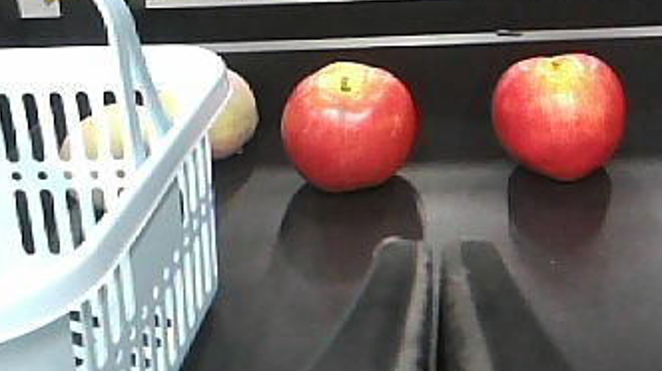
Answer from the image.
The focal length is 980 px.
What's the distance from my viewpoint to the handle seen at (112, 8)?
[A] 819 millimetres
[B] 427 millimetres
[B] 427 millimetres
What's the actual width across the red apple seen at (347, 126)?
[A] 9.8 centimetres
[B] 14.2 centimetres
[A] 9.8 centimetres
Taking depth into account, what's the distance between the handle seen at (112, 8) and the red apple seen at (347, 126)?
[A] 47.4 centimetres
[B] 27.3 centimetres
[B] 27.3 centimetres
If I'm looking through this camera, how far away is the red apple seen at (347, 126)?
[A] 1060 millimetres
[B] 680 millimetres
[B] 680 millimetres
